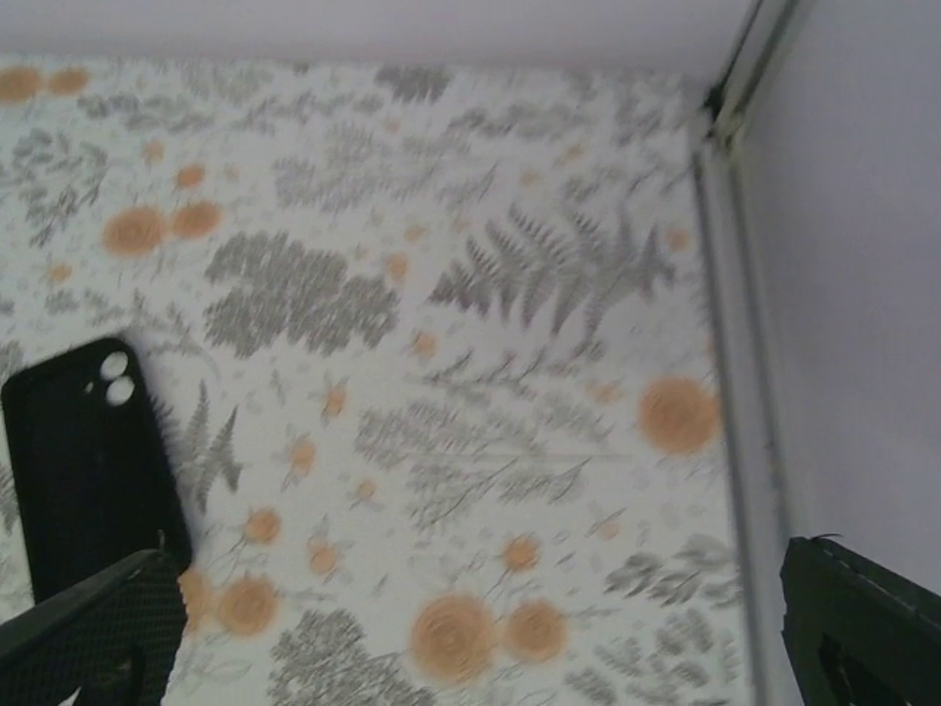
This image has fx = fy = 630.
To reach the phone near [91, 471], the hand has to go left.
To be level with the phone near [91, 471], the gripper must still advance 20.6 centimetres.
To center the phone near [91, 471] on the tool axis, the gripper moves 21.6 centimetres to the left and 13.1 centimetres down.
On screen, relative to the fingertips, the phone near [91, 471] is higher.
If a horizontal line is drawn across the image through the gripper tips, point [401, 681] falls below it.
